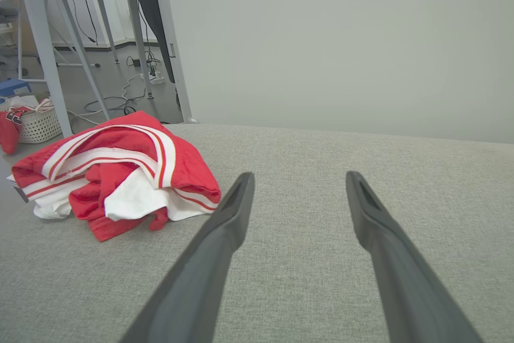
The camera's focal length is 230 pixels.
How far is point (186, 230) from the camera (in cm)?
24.0
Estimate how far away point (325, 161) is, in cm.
35.1
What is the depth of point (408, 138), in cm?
45.0
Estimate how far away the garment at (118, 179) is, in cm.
25.6
